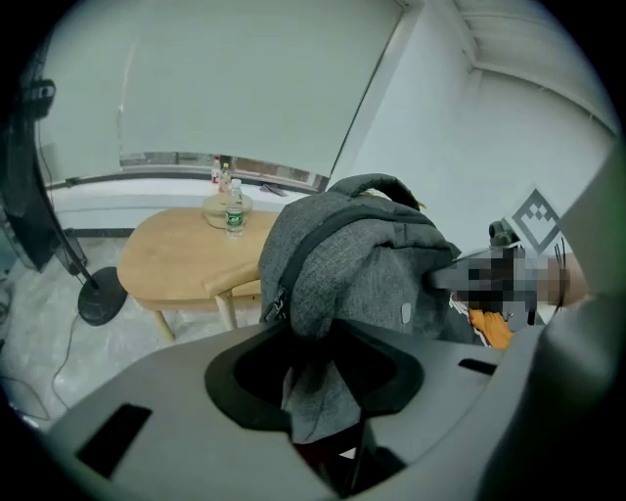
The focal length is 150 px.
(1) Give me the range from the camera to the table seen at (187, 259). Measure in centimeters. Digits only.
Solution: 52.0
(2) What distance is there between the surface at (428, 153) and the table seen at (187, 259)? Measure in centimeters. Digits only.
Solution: 221.3
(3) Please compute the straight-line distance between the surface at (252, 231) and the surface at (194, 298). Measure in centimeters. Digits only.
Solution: 45.9
